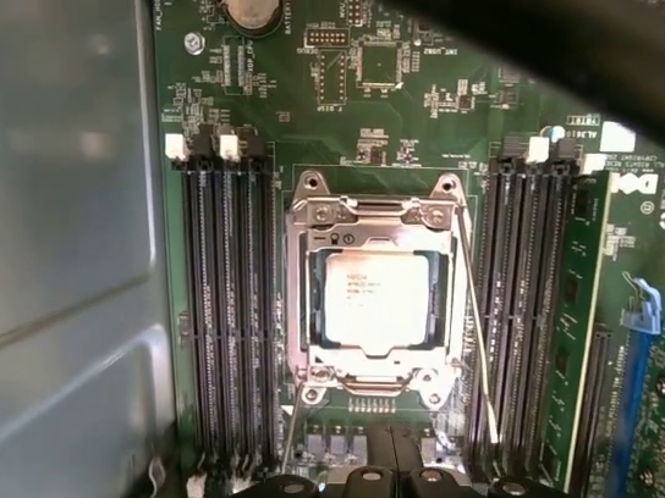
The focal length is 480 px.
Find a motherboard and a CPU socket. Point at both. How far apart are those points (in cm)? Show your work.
Motherboard: pixel (322, 116), depth ≈ 19.1 cm
CPU socket: pixel (375, 291), depth ≈ 19.9 cm
Difference across the image ≈ 7.3 cm
Depth difference = 19.9 - 19.1 = 0.8 cm
Straight-line distance = sqrt(difference across the image^2 + depth difference^2) = sqrt(7.3^2 + 0.8^2) = 7.3 cm
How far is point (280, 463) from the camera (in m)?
0.225
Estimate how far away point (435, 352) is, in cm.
20.5
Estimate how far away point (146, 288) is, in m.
0.194
